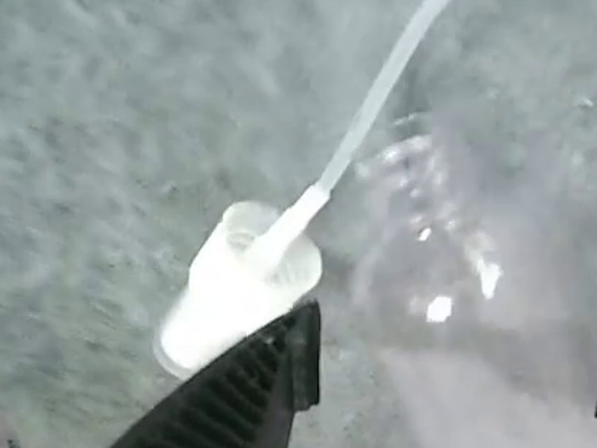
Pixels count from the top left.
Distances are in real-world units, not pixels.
How far does the point at <234, 326> sit from the point at <504, 444>? 3.2 inches
Could you tell me how far apart the point at <44, 276> and the point at <525, 39> really are? 5.0 inches
Where along the depth axis is the point at <44, 276>, counting from the camera? 6.8 inches
Am I right that the point at <504, 444> is closer to the camera than the point at <367, 154>, or not? Yes or no? no
Say the depth of the point at <525, 39>. 4.8 inches
How far off is the point at <41, 70> from the point at <367, 154>? 2.8 inches
